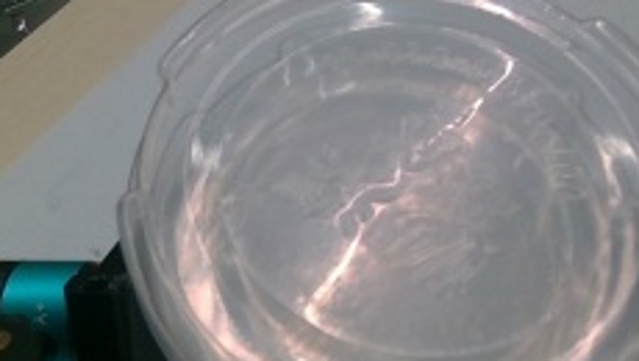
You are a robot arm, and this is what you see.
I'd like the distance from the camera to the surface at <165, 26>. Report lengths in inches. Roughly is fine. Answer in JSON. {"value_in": 13}
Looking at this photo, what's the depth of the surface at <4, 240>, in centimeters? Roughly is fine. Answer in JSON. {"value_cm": 25}
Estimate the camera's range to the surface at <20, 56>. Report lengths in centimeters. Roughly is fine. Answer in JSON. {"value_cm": 34}
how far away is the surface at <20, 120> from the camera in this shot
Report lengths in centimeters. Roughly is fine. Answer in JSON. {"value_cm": 32}
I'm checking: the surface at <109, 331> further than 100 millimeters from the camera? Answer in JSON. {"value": false}
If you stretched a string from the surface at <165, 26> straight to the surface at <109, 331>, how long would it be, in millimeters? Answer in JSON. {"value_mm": 271}
